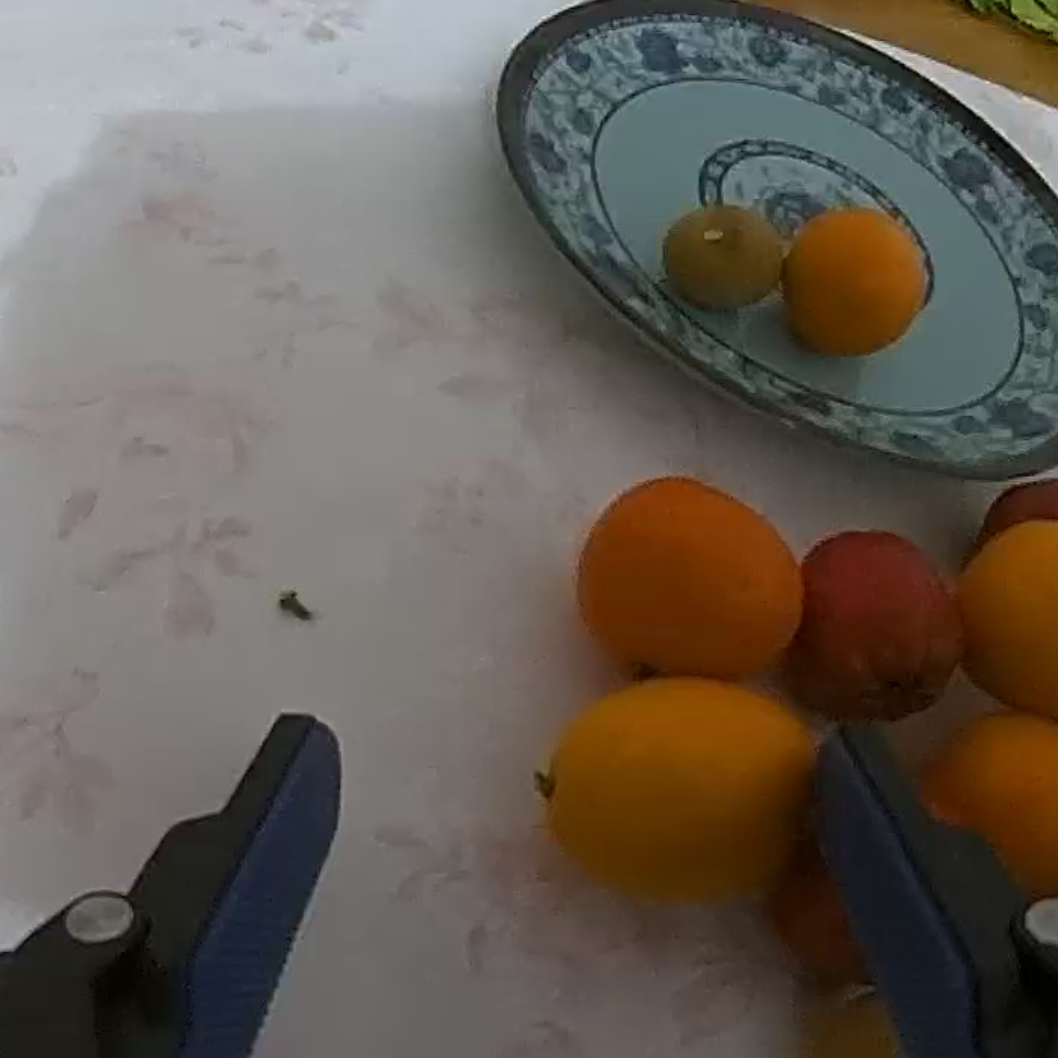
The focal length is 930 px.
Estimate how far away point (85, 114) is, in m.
0.19
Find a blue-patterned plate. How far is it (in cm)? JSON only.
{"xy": [1040, 310], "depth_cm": 23.2}
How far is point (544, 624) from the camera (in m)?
0.15
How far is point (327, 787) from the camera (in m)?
0.11
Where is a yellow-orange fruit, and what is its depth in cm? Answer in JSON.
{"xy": [679, 788], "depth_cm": 11.6}
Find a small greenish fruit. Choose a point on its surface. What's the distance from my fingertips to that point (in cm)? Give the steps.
Where the fingertips would meet: pixel (569, 736), depth ≈ 13.1 cm
Small greenish fruit: pixel (718, 252), depth ≈ 18.2 cm
Ahead = object depth - fingertip depth = 18.2 - 13.1 = 5.1 cm
Right of the fingertips ≈ 3.0 cm
Down from the fingertips ≈ -8.3 cm
Straight-line distance = sqrt(ahead^2 + right^2 + down^2) = sqrt(5.1^2 + 3.0^2 + (-8.3)^2) = 10.2 cm
